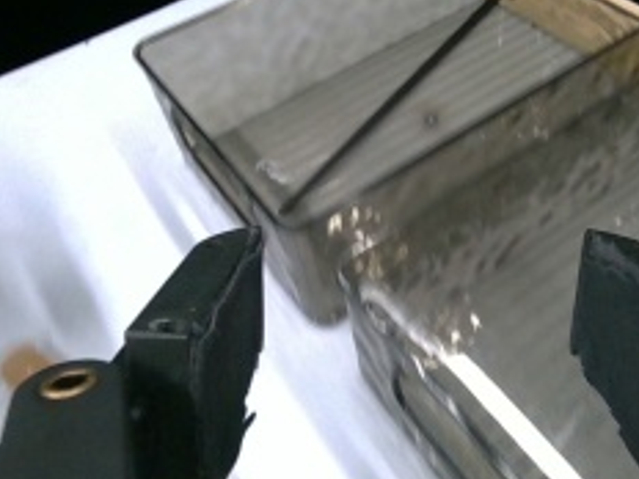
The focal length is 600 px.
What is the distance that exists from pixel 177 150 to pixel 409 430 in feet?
0.722

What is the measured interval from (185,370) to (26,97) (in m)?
0.409

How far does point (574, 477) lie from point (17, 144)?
36.4 centimetres

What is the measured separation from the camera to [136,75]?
1.359 feet

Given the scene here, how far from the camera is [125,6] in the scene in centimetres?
97.1

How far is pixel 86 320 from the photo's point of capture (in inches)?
11.82

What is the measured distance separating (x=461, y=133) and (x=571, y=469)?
137 mm

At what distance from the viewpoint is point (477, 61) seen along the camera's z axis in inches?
14.75

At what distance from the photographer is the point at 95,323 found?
0.980 ft

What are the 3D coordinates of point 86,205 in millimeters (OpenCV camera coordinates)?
(-131, -20, 347)

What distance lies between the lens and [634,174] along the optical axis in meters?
0.303

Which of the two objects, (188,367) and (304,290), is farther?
(304,290)

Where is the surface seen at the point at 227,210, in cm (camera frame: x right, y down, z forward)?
(-4.9, -1.6, 32.6)

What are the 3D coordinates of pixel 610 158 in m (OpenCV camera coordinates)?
(0.140, -0.039, 0.279)

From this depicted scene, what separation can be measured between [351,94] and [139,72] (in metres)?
0.152

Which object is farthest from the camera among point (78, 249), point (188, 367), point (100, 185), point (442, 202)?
point (100, 185)

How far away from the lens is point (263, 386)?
0.871 ft

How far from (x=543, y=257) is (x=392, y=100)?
137mm

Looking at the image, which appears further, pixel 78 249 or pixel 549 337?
pixel 78 249

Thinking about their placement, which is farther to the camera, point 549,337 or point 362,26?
point 362,26

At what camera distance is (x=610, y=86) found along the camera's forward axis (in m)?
0.273

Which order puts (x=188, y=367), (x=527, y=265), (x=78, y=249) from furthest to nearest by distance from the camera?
(x=78, y=249) > (x=527, y=265) > (x=188, y=367)

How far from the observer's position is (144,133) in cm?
37.8
